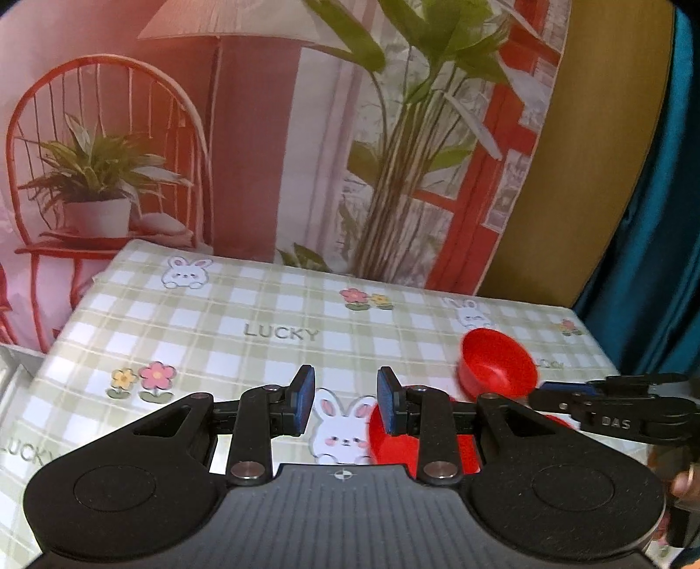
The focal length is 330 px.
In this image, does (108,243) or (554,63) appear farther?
(108,243)

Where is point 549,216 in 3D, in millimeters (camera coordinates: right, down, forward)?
(391, -132, 528)

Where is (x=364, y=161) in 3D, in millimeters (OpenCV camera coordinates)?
(21, -176, 435)

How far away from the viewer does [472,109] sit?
38.6cm

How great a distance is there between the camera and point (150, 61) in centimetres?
30.3

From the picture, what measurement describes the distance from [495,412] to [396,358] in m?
0.319

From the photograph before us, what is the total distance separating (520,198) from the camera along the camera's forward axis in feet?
1.698

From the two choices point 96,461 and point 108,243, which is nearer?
point 96,461

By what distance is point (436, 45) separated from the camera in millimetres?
330

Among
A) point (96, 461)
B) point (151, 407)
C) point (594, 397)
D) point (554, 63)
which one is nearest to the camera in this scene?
point (96, 461)

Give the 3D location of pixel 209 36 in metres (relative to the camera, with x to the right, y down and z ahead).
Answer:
(-0.186, -0.333, 0.300)

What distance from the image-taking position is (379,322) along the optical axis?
440 millimetres

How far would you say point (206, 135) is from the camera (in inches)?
15.28

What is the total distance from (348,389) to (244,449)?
289 mm

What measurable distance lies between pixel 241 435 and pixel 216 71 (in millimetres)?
451

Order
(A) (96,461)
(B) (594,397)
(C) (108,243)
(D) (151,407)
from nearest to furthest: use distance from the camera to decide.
(A) (96,461) → (B) (594,397) → (D) (151,407) → (C) (108,243)

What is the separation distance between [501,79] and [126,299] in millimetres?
625

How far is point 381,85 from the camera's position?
14.52 inches

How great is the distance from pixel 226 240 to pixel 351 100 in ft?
0.979

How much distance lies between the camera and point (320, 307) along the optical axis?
1.448 feet

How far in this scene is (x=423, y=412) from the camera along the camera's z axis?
82mm

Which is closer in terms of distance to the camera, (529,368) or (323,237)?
(529,368)

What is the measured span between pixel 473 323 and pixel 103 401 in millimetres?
508
